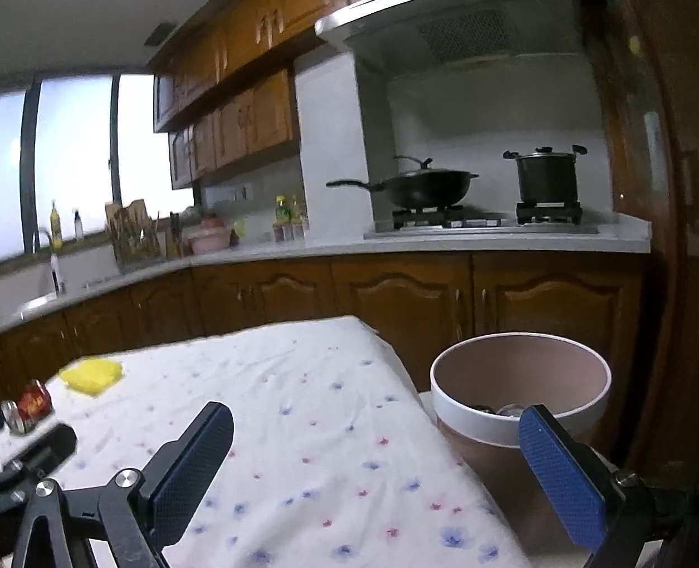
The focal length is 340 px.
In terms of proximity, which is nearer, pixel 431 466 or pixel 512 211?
pixel 431 466

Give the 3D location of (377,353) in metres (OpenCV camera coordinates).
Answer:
(0.039, 0.097, 0.473)

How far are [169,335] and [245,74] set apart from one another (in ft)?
4.349

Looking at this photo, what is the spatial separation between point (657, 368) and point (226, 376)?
938mm

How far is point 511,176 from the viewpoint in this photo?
1.208 metres

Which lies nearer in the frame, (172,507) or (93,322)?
(172,507)

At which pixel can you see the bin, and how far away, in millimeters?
(520, 392), 415 millimeters

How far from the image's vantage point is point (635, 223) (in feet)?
2.189

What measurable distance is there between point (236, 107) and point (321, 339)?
154.7 cm

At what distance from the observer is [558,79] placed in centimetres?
98.6

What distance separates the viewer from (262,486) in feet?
0.785

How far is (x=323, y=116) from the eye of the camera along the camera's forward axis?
1345mm

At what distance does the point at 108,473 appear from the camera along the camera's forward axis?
24.6 cm

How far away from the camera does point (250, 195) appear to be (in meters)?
2.072

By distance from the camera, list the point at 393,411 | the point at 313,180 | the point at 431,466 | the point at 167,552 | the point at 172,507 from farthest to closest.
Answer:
the point at 313,180 → the point at 393,411 → the point at 431,466 → the point at 167,552 → the point at 172,507

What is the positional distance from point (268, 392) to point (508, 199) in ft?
3.961

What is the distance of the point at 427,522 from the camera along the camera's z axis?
18.2 centimetres

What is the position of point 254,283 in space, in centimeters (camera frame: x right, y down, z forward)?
(-38.1, -0.4, 134.6)

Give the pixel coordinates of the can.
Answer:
(28, 406)
